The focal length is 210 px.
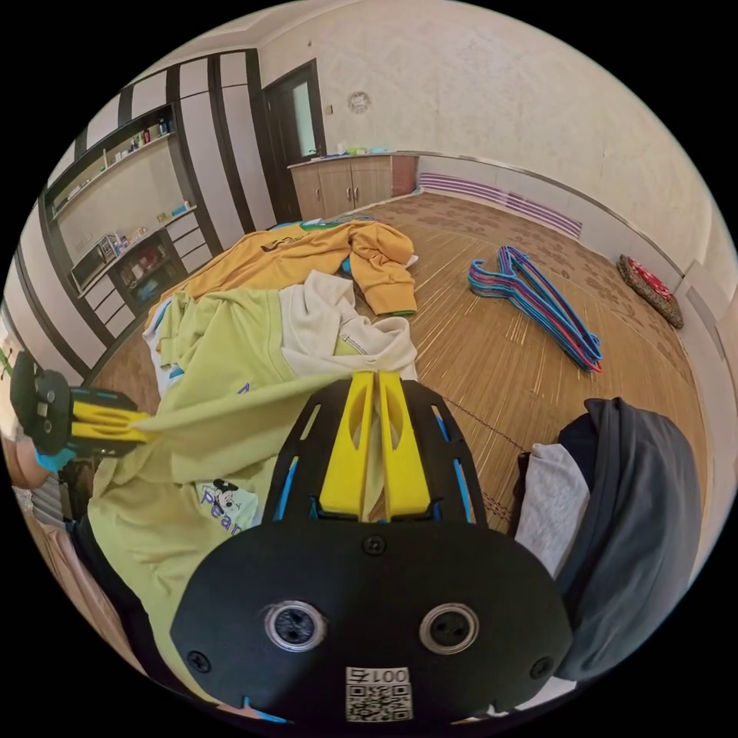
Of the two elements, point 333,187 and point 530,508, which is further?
point 333,187

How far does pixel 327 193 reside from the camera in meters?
1.670

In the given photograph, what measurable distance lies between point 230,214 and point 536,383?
3620 mm

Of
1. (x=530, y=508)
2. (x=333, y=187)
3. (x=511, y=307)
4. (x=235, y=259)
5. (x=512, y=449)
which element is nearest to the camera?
(x=530, y=508)

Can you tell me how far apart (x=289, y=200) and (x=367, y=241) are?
9.932ft

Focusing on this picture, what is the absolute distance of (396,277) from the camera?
466 millimetres

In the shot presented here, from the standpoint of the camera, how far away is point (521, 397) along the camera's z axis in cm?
33.8

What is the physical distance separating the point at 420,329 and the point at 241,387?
0.362 meters

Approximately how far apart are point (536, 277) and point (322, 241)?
669 mm

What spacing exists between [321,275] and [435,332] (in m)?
0.266

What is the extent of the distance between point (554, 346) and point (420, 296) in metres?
0.364

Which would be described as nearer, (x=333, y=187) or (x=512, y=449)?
(x=512, y=449)

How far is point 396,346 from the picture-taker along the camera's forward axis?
0.315 meters

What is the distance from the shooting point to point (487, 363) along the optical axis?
1.262 feet

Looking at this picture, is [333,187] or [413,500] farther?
[333,187]

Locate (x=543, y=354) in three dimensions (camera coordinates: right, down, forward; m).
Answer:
(0.388, -0.045, 0.397)

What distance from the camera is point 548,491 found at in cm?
17.3

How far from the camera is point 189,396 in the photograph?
297mm

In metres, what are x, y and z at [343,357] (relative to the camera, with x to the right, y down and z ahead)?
(-0.044, -0.027, 0.325)

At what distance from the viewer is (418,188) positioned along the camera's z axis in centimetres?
153.5

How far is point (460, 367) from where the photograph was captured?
0.380 meters

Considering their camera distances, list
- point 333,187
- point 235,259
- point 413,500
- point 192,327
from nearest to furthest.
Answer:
point 413,500, point 192,327, point 235,259, point 333,187

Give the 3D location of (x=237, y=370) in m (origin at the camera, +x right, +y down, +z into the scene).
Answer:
(-0.243, -0.007, 0.347)
